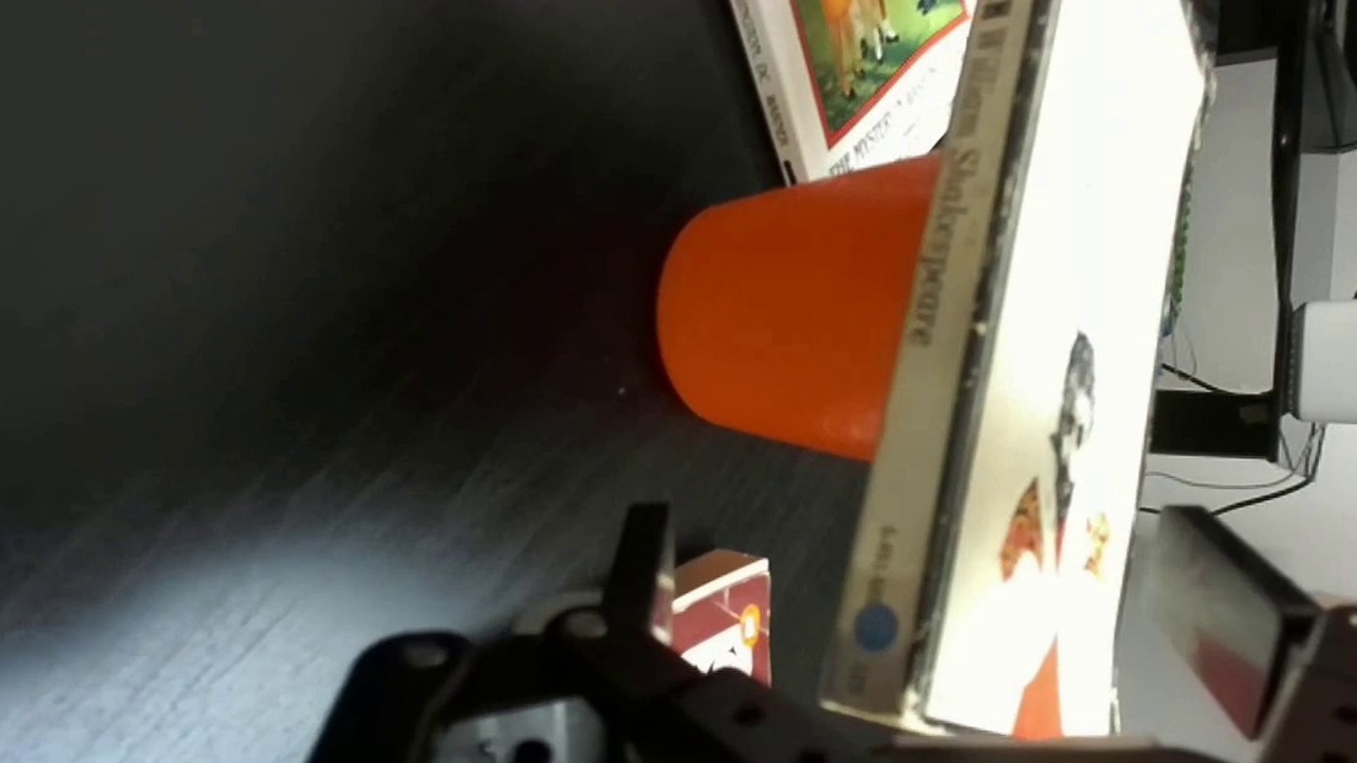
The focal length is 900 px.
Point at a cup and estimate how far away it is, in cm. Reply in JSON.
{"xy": [793, 318], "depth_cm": 19.5}
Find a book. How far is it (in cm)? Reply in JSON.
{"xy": [1033, 366], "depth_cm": 14.8}
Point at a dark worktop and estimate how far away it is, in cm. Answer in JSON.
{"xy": [315, 243], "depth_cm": 14.8}
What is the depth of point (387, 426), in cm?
16.2
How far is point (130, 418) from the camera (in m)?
0.128
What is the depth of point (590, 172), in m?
0.198
